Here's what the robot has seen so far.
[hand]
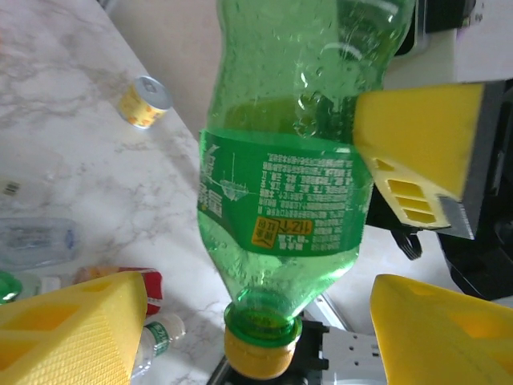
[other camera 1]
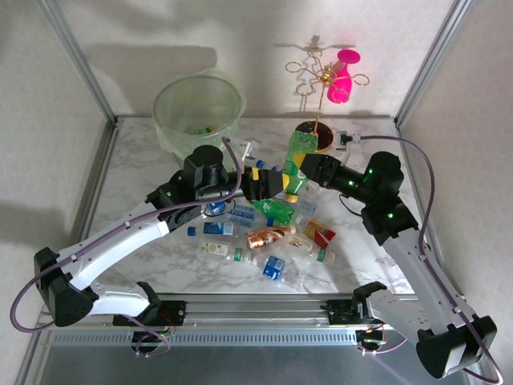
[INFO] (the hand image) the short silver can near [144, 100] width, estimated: 9.6 centimetres
